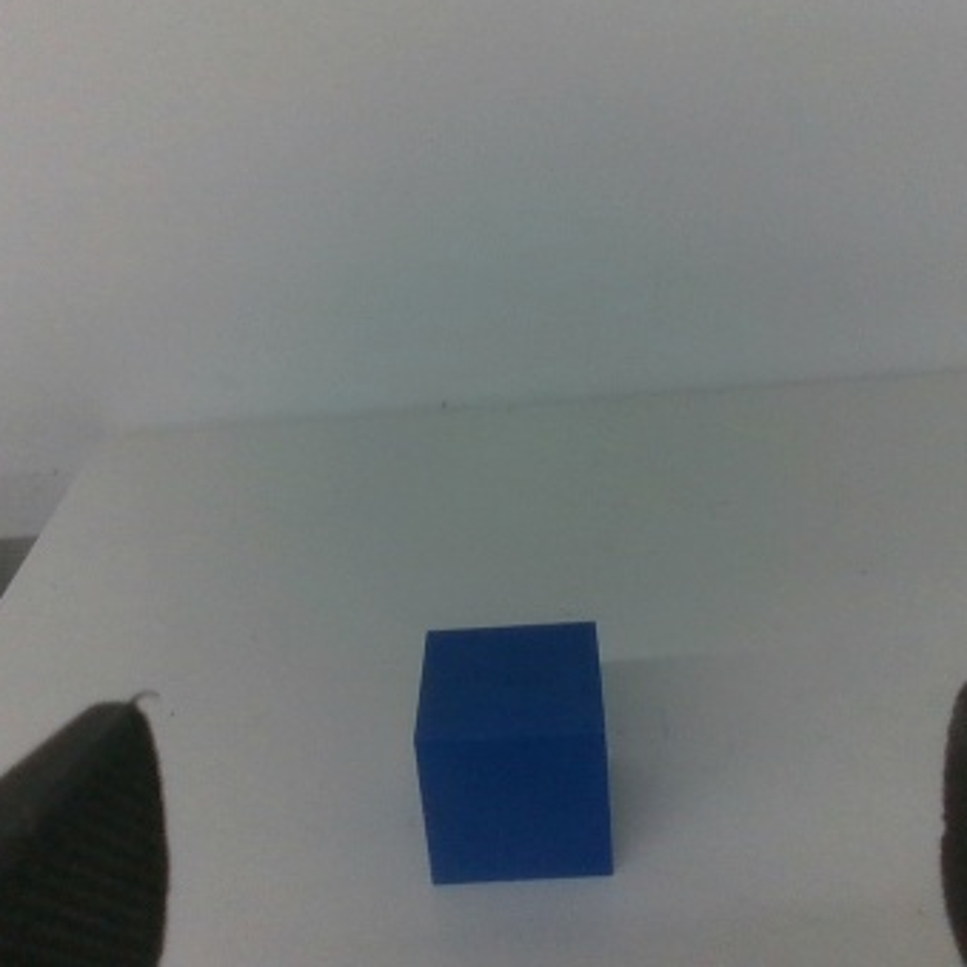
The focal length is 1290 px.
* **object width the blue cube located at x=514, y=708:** 0.049m
